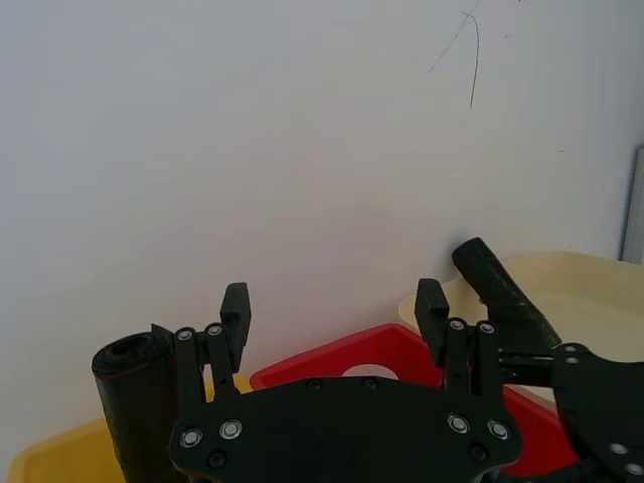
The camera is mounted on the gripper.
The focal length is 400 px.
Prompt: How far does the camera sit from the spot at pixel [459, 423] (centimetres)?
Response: 10.4

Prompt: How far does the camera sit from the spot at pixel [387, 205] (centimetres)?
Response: 45.6

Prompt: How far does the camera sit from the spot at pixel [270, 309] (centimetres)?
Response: 40.3

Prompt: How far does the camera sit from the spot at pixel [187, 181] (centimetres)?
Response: 32.7

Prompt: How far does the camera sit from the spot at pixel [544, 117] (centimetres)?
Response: 57.2

